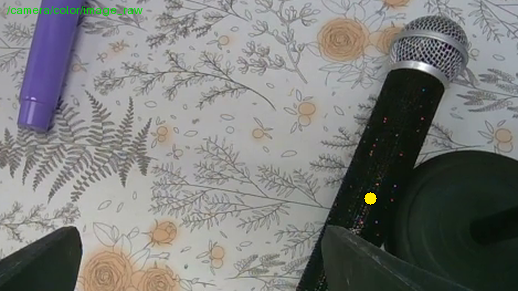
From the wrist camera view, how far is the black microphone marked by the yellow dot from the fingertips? 168 mm
